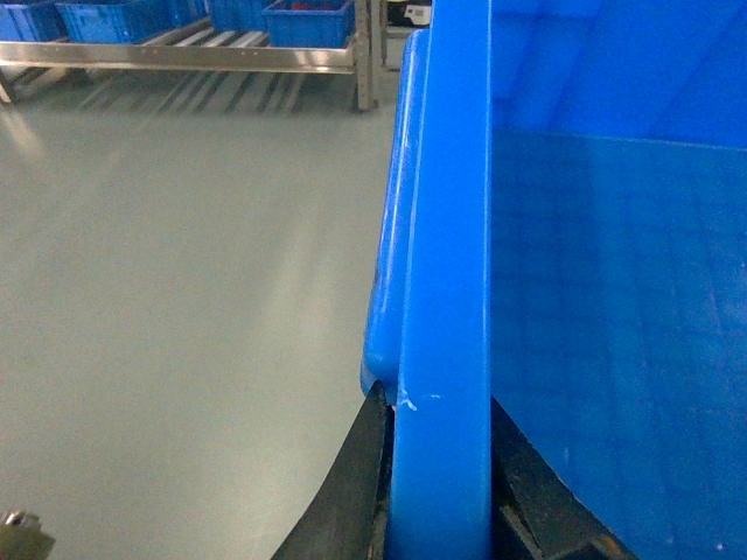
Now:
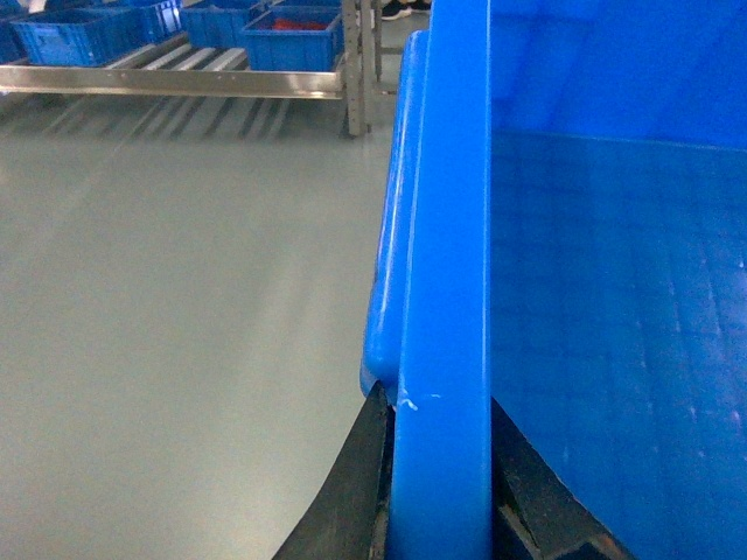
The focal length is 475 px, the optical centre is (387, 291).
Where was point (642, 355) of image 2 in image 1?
moved
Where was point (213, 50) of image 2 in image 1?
[234, 33]
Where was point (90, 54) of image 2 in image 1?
[125, 33]
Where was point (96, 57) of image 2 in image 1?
[130, 36]
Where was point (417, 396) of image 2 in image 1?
moved
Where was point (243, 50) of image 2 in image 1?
[262, 32]
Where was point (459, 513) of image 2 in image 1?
on the gripper
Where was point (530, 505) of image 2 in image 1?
on the gripper
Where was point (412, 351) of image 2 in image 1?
moved
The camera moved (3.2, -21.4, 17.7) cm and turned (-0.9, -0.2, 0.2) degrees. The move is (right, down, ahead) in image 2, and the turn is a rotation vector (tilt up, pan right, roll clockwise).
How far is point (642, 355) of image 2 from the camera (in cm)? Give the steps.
Match in image 1: it moved, so can't triangulate
Estimated depth ≈ 24.8 cm
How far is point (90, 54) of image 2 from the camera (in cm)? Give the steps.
Match in image 1: (125, 33)
Lens distortion: small
Without the rotation = (125, 33) rotated by (0.9, 0.2, -0.2) degrees = (124, 25)
Shift in x = 124 - 90 = 34 px
Pixels from centre = 124 - 387 = -263 px
Depth = (focal length × move right - pixels from centre × move ahead) / shift = (475 × 3.2 - (-263) × 17.7) / 34 = (1520 - (-4655.1)) / 34 = 6175.1 / 34 = 181.6 cm
